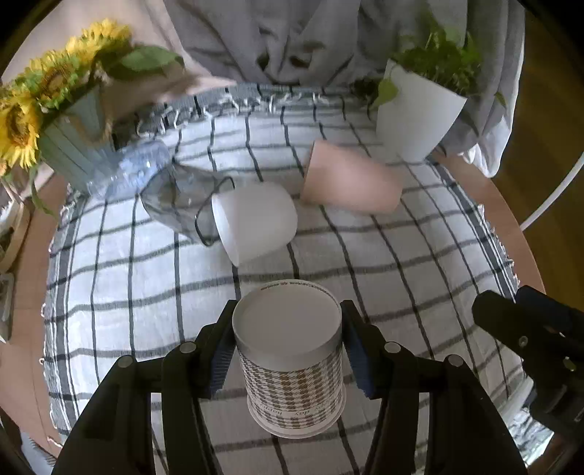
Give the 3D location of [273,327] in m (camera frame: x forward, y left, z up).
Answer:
(0.093, 0.007, -0.035)

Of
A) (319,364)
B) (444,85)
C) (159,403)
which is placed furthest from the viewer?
(444,85)

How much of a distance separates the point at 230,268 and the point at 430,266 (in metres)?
0.229

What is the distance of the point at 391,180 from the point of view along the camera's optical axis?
220 millimetres

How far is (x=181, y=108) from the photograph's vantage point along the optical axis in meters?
0.326

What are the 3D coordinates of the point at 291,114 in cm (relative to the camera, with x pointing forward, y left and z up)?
(36.3, -0.5, 24.7)

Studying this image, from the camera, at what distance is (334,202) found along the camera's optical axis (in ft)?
0.785

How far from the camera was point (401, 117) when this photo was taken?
0.270 metres

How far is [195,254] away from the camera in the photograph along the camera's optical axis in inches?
8.71

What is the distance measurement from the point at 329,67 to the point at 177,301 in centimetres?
43.9

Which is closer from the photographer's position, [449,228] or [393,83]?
[393,83]

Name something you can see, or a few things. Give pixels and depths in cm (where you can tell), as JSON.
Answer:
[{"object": "houndstooth-patterned paper cup", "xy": [292, 369], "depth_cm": 8.5}, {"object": "white cup", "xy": [256, 219], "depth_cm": 17.8}, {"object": "white plant pot", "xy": [416, 113], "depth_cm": 24.6}, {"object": "pink cup", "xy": [350, 183], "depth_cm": 21.7}, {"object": "clear glass", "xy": [175, 197]}, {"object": "sunflower vase", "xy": [69, 146]}]

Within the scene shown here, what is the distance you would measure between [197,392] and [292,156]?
0.303m

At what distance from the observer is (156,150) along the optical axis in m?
0.232

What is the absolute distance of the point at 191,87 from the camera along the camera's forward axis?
0.334 meters

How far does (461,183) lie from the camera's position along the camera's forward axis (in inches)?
12.79

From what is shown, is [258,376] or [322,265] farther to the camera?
[322,265]

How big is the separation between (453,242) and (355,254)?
0.157m
